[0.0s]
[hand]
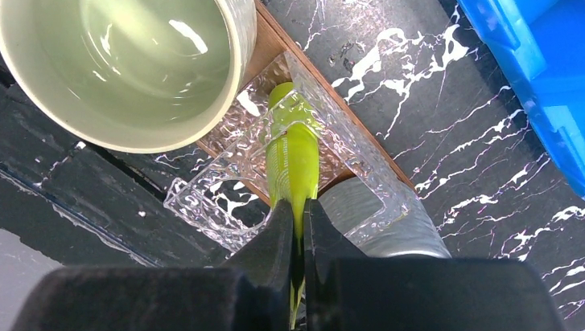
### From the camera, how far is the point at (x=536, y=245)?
38.7 centimeters

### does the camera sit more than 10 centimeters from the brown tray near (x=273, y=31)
yes

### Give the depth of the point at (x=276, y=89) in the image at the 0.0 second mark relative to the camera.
23.1 centimeters

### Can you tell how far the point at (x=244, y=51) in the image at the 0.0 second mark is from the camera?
15.2 centimeters

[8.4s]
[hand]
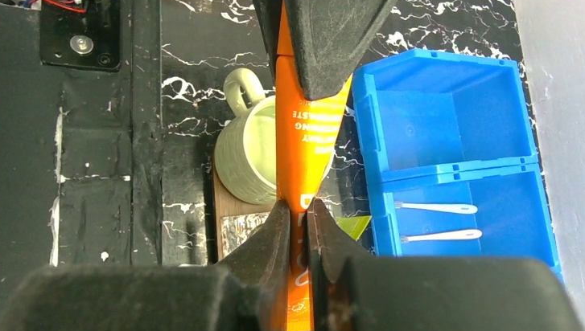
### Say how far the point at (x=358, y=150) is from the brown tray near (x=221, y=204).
21.3 centimeters

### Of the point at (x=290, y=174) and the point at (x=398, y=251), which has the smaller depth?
the point at (x=290, y=174)

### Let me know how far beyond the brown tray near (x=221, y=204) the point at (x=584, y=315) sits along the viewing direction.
25.2 centimeters

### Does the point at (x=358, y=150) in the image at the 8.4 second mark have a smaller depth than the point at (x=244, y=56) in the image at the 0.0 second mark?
no

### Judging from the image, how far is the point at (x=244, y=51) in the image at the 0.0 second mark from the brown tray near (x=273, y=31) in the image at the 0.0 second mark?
7.9 centimeters

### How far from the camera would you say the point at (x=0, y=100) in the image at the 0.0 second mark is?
25.8 centimeters

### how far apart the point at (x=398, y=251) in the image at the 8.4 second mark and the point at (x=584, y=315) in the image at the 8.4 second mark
48.7 centimeters

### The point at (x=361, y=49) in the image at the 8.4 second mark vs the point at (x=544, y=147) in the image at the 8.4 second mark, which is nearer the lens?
the point at (x=361, y=49) in the image at the 8.4 second mark

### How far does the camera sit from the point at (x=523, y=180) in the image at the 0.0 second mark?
33.8 centimeters

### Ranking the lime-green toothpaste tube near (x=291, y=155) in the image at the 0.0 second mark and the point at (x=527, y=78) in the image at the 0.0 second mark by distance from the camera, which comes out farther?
the point at (x=527, y=78) in the image at the 0.0 second mark

